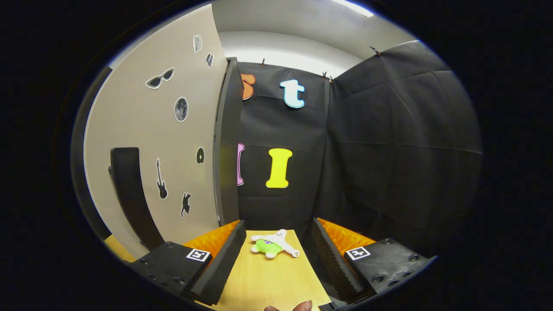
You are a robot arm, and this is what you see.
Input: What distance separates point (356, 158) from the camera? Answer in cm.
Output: 72 centimeters
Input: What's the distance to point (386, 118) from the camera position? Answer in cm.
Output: 48 centimeters
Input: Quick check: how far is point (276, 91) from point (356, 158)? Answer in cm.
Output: 74 centimeters
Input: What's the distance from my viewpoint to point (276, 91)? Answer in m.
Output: 0.89 meters
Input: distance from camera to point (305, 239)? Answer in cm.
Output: 112 centimeters
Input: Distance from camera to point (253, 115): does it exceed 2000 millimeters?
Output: no
